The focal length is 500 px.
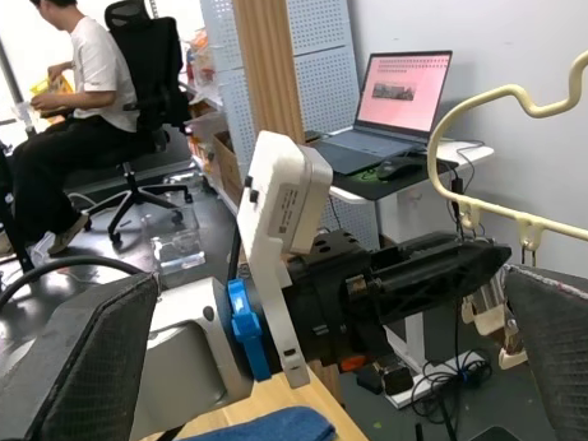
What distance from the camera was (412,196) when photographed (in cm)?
114.7

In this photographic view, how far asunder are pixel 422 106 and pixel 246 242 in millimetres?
1169

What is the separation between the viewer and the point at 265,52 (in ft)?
1.532

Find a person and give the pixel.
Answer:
[74,130]

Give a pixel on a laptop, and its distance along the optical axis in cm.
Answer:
(393, 100), 140.2 cm

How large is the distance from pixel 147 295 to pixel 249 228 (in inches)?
4.91

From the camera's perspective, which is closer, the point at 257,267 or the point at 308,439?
the point at 257,267

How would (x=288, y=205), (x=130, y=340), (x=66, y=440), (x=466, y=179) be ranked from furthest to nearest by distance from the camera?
(x=466, y=179), (x=288, y=205), (x=130, y=340), (x=66, y=440)

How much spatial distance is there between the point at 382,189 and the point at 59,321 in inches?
39.63

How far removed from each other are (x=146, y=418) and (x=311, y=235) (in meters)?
0.111

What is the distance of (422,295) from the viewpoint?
0.241m

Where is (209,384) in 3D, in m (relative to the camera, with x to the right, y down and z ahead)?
(-0.039, 0.076, 0.229)

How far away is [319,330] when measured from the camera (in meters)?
0.230

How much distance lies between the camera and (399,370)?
0.230 meters

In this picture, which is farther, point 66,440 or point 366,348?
point 366,348

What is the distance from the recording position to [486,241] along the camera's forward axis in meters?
0.251

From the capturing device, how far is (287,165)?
202 mm

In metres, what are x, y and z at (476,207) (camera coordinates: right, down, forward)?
(0.093, -0.007, 0.252)

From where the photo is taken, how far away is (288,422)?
0.454 m
